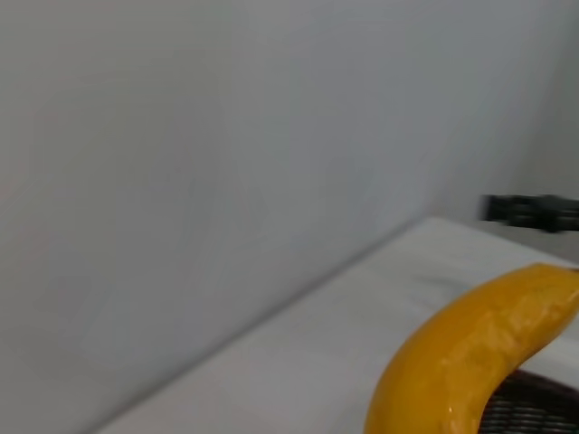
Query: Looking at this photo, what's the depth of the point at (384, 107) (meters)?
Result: Approx. 0.633 m
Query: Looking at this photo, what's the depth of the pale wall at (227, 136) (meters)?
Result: Approx. 0.457 m
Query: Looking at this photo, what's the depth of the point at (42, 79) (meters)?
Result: Approx. 0.323 m
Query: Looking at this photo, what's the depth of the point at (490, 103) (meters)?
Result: Approx. 0.875 m
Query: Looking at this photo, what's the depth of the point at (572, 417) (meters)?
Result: Approx. 0.468 m
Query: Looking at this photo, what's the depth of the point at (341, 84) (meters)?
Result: Approx. 0.552 m
